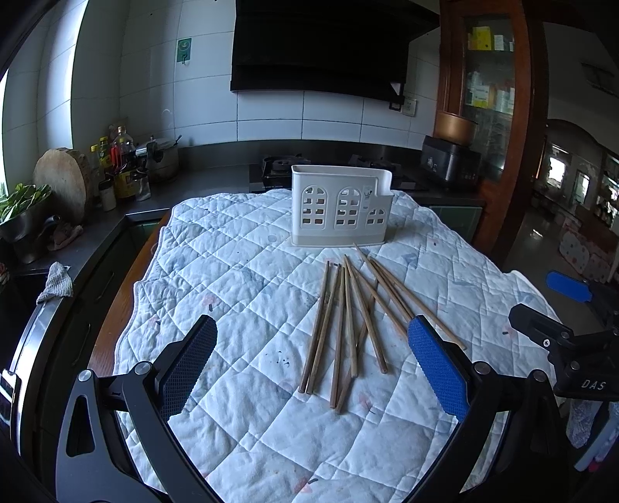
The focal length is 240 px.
Q: Give a pixel on the white utensil holder, and its distance along the optical axis in cm.
A: (341, 211), 43 cm
Q: Give an estimate of the distance between the quilted cloth near (240, 279) and the point at (357, 239). A rough figure will do.
A: around 24 cm
